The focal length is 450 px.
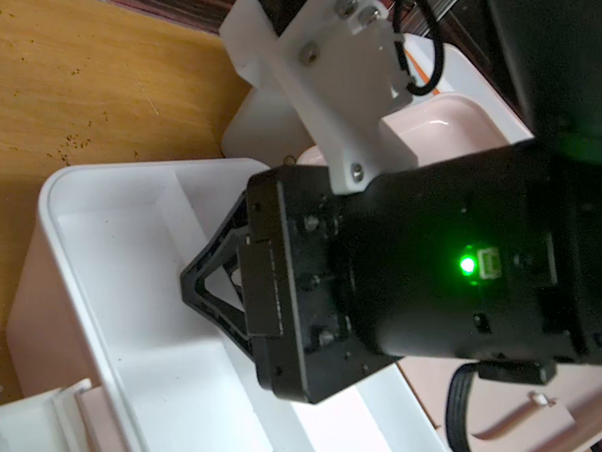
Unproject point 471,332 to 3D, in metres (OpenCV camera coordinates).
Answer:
(0.044, 0.028, 0.136)

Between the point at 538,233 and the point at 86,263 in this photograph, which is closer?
the point at 538,233

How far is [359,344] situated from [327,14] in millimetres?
104

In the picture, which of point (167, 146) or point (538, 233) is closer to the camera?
point (538, 233)

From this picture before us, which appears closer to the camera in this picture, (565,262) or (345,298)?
(565,262)

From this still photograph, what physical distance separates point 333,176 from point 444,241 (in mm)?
43

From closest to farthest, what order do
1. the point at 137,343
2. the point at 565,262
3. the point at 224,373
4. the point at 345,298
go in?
1. the point at 565,262
2. the point at 345,298
3. the point at 137,343
4. the point at 224,373

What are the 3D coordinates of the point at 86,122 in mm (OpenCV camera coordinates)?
(-197, -90, 389)

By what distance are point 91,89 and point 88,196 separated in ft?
0.871

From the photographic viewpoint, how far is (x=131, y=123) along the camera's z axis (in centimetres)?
42.8

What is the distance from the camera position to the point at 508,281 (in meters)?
0.130

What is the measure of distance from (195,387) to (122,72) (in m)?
0.373

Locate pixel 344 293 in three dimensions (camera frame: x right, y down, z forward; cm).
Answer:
(1.3, 2.1, 15.3)

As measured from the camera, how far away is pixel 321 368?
0.138 m

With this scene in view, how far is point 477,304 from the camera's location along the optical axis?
0.438 feet

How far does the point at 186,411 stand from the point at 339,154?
122 millimetres

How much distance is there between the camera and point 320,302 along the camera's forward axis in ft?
0.475

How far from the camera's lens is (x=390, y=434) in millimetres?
248

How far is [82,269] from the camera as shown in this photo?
7.56 inches

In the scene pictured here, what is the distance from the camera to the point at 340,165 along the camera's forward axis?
164 millimetres

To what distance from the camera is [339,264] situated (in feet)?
0.503

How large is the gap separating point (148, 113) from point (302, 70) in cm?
33.2

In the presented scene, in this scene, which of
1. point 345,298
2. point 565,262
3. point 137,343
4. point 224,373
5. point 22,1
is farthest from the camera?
point 22,1
